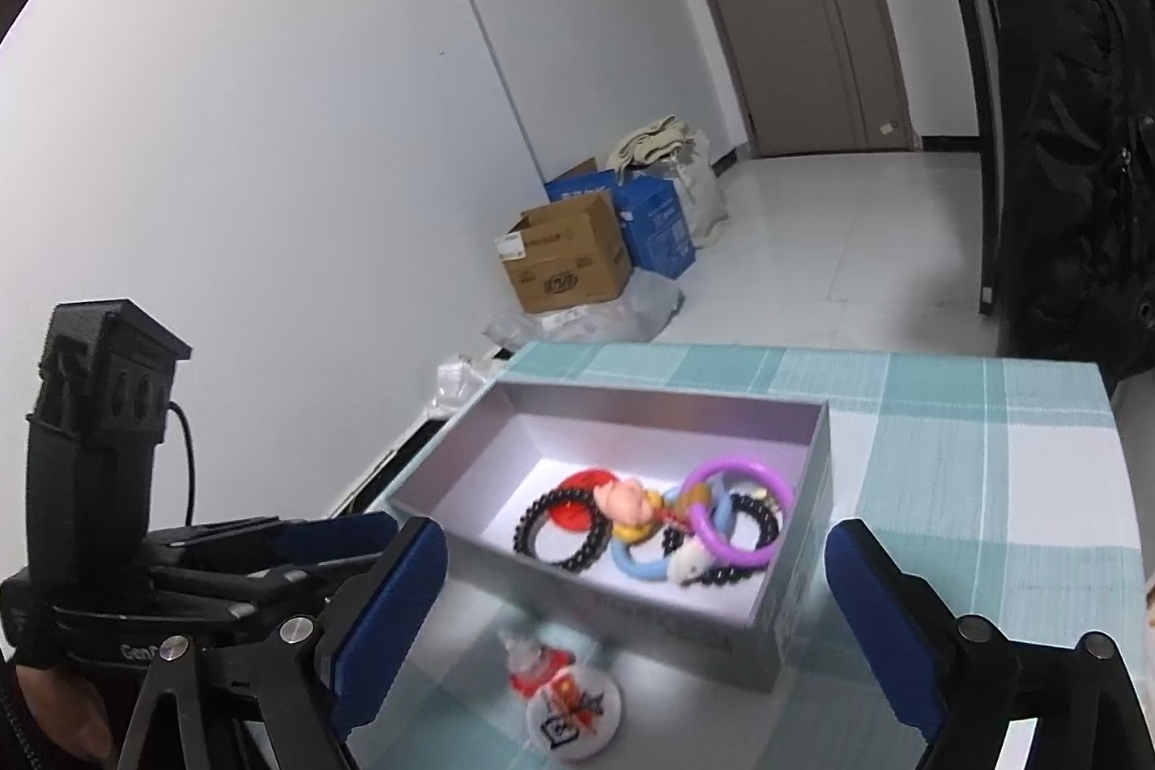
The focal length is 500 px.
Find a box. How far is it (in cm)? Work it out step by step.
Location: (564, 257)
Opposite edges: (508, 274), (622, 238)
Apparent size = √((622 − 508)² + (274 − 238)²) = 120 px
Real size ≈ 28.6 cm
Depth = focal length × real size ÷ apparent size = 500 × 28.6 ÷ 120 = 119.2 cm
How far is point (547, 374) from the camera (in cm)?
38.6
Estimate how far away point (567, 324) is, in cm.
112.3
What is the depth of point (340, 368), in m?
0.911
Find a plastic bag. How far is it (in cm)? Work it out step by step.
Location: (632, 319)
Opposite edges: (508, 348), (680, 293)
Apparent size = √((680 − 508)² + (348 − 293)²) = 181 px
Real size ≈ 44.8 cm
Depth = focal length × real size ÷ apparent size = 500 × 44.8 ÷ 181 = 123.8 cm
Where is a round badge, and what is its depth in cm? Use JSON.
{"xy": [573, 713], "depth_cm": 16.0}
